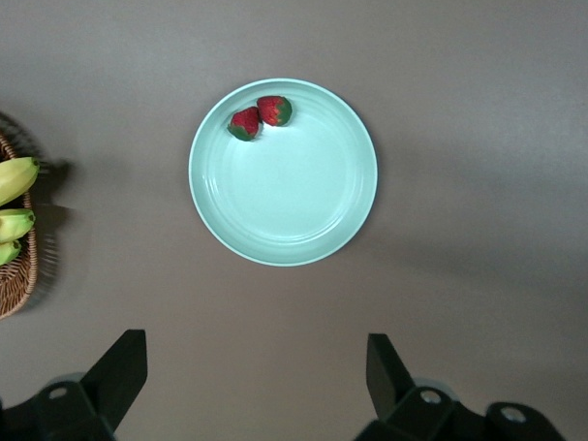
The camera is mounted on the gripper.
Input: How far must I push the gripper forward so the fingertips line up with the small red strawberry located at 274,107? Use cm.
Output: Approximately 22.1 cm
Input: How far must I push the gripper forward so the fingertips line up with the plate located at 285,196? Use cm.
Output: Approximately 25.9 cm
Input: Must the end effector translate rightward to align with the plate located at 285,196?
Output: Yes
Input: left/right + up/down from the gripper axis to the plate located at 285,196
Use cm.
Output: Right 1.4 cm, up 5.8 cm
